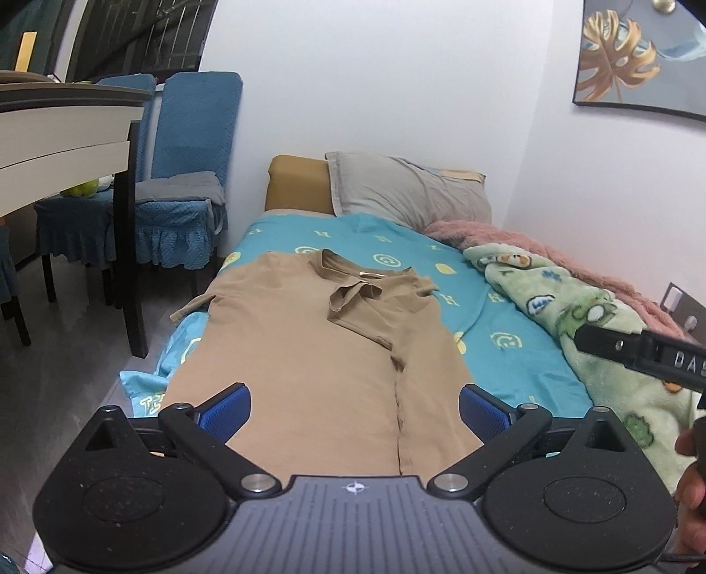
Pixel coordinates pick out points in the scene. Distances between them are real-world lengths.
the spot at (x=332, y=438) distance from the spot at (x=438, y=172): 1203 mm
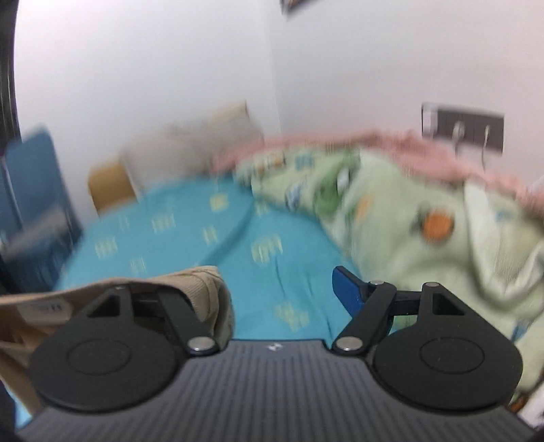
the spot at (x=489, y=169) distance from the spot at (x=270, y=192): 607 mm
